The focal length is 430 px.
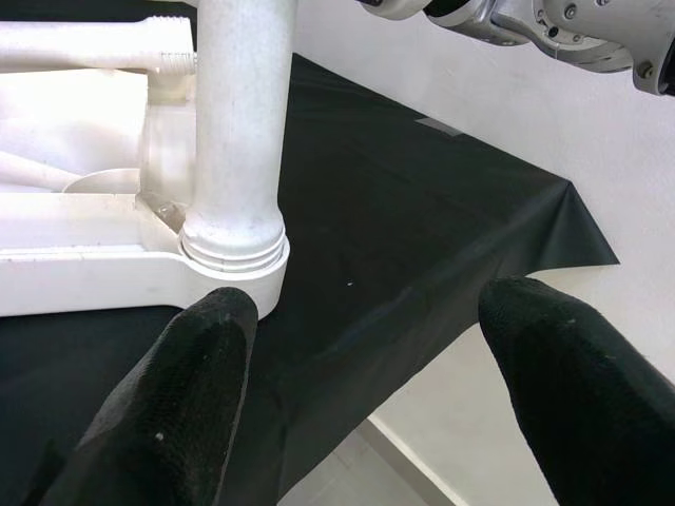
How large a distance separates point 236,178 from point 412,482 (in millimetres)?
875

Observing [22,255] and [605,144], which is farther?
[605,144]

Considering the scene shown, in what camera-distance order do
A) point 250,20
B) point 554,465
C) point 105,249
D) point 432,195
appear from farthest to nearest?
1. point 432,195
2. point 105,249
3. point 250,20
4. point 554,465

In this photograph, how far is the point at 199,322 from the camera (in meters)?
0.078

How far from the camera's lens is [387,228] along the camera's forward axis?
404mm

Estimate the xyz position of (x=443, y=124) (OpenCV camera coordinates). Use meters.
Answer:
(0.156, -0.195, 0.669)

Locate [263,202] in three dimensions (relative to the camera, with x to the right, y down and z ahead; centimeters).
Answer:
(-4.7, -2.9, 25.6)

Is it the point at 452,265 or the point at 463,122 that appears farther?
the point at 463,122

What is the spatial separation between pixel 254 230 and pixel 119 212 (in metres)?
0.088

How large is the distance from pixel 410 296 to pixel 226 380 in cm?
27.6

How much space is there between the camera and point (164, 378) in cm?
6.5

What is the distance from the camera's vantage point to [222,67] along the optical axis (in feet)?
0.665

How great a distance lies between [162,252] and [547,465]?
242 mm

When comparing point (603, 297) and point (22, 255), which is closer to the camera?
point (22, 255)

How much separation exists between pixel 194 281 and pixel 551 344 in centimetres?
23.1

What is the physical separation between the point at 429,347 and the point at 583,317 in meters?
0.322

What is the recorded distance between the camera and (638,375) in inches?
2.46

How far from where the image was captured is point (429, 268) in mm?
369

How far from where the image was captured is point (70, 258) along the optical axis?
9.58 inches

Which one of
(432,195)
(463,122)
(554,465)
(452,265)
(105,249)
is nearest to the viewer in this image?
(554,465)

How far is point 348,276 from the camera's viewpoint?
1.097 feet

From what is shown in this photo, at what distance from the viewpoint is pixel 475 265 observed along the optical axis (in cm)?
41.5

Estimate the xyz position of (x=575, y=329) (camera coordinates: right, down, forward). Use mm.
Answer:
(38, 13, 71)
